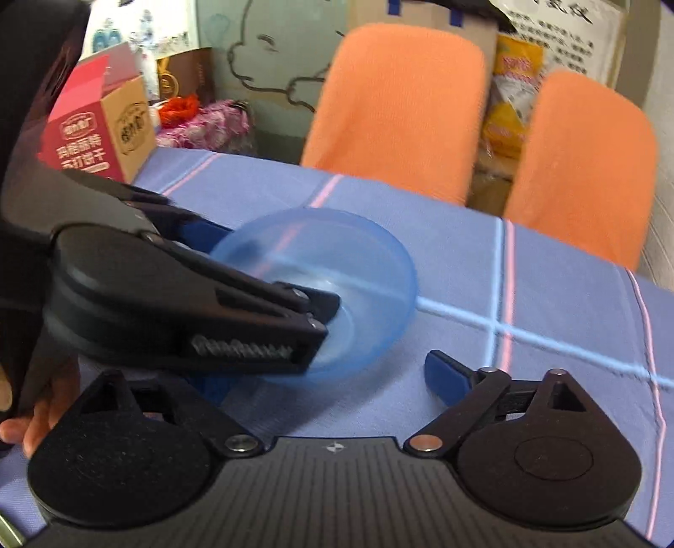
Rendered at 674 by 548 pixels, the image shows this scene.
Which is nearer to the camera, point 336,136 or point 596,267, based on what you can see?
point 596,267

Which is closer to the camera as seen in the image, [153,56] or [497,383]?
[497,383]

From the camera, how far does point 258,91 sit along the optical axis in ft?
4.027

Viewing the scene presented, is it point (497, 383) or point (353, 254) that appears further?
point (353, 254)

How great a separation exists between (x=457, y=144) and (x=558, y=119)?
24.8cm

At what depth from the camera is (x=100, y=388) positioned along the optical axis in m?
0.066

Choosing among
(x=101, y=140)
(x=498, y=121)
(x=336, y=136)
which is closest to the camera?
(x=101, y=140)

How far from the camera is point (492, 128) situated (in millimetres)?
802

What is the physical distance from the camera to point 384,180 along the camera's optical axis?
0.674m

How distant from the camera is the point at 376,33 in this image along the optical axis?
0.533m

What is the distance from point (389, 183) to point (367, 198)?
0.428 m

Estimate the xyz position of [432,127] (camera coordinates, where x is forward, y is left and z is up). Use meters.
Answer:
(0.570, -0.193, 0.304)

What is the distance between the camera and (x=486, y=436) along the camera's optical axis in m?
0.055

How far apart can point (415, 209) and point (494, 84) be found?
2.657 feet

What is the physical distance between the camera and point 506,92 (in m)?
0.725

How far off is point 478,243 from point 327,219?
12.8 cm

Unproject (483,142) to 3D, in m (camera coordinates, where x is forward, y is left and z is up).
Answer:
(0.809, -0.437, 0.401)

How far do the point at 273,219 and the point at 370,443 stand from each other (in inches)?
6.09

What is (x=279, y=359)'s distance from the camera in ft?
0.346

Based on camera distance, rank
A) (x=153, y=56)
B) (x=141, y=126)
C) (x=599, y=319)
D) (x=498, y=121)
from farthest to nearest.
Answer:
(x=153, y=56)
(x=498, y=121)
(x=141, y=126)
(x=599, y=319)

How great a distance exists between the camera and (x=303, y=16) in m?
0.916

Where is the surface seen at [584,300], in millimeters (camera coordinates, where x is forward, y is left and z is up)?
(196, -199, -19)

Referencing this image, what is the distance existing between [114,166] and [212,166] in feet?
0.375
